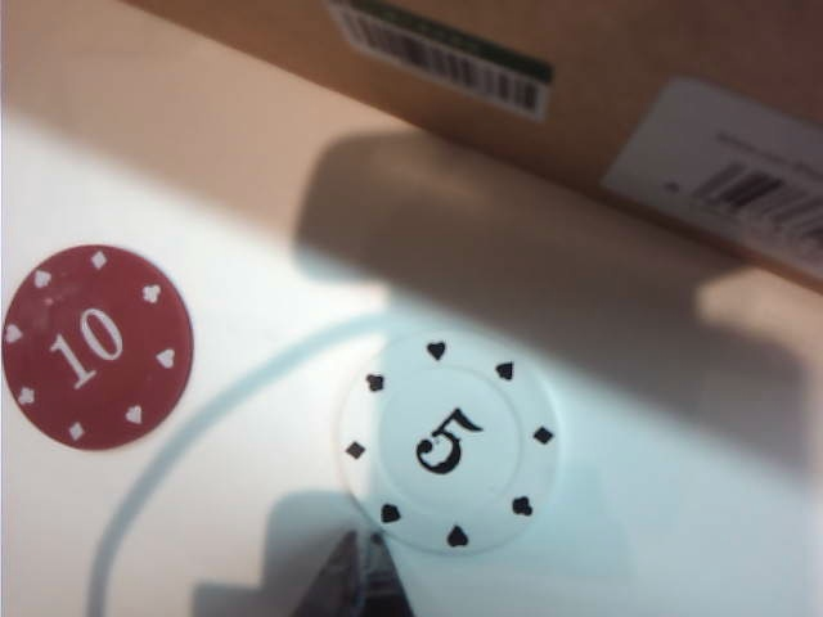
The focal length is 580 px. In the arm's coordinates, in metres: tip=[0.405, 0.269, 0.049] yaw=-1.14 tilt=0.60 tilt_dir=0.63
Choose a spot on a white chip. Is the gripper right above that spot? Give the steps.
White chip: at (450, 442)
Spot straight below the gripper: (377, 514)
Offset right in the picture ≈ 0.013 m
Offset up in the picture ≈ 0.013 m
Picture right, in the arm's axes = (cos(yaw), sin(yaw)) = (cos(-1.14), sin(-1.14)) = (0.418, -0.909)
Picture up, in the arm's axes = (-sin(yaw), cos(yaw)) = (0.909, 0.418)
Move = offset right × picture right + offset up × picture up = 0.013 × (0.418, -0.909) + 0.013 × (0.909, 0.418) = (0.017, -0.006) m
New position = tip + move = (0.405, 0.269) + (0.017, -0.006) = (0.422, 0.263) m
Distance to move = √(0.017² + (-0.006)²) = 0.018 m
Lined up (within 0.02 m)? 0.018 < 0.02, so yes
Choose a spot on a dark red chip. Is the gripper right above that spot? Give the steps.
Dark red chip: at (97, 345)
Spot straight below the gripper: (377, 514)
Offset right in the picture ≈ -0.054 m
Offset up in the picture ≈ 0.029 m
Picture right, in the arm's axes = (cos(yaw), sin(yaw)) = (cos(-1.14), sin(-1.14)) = (0.418, -0.909)
Picture up, in the arm's axes = (-sin(yaw), cos(yaw)) = (0.909, 0.418)
Move = offset right × picture right + offset up × picture up = -0.054 × (0.418, -0.909) + 0.029 × (0.909, 0.418) = (0.004, 0.061) m
New position = tip + move = (0.405, 0.269) + (0.004, 0.061) = (0.409, 0.330) m
Distance to move = √(0.004² + 0.061²) = 0.061 m
Lined up (within 0.02 m)? 0.061 ≥ 0.02, so no
